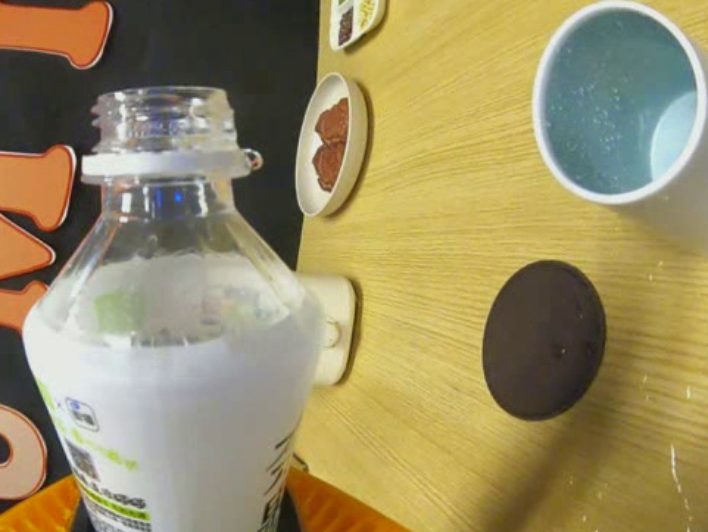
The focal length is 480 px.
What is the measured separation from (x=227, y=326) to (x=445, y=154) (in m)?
0.337

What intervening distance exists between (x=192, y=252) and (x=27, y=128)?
2.442 feet

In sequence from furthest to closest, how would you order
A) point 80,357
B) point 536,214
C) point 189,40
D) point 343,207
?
point 189,40
point 343,207
point 536,214
point 80,357

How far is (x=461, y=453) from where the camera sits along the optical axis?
27.4 cm

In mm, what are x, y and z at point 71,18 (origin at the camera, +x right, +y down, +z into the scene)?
(-441, -504, 623)

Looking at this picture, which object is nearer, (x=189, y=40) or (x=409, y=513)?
(x=409, y=513)

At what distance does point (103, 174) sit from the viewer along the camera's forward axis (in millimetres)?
74

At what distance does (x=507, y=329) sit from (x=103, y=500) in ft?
0.786

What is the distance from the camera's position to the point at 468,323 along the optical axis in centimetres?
30.9

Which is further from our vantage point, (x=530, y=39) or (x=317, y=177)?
(x=317, y=177)

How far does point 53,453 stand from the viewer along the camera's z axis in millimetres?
621

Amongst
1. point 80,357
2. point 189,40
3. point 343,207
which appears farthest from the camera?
point 189,40

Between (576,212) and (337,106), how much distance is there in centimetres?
41.9

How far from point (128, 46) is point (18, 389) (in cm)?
68.4

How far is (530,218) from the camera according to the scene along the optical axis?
10.92 inches

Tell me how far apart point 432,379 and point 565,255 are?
138 millimetres

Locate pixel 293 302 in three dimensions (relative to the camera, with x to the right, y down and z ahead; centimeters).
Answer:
(-1.1, 0.8, 8.6)

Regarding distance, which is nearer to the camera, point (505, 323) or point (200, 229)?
point (200, 229)

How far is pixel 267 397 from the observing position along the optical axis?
7.9 centimetres

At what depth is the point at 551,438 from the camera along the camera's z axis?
21.7 centimetres

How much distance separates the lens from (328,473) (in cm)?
41.2

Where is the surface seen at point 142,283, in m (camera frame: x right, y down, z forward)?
(-0.034, 0.003, 0.073)

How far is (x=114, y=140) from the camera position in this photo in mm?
74
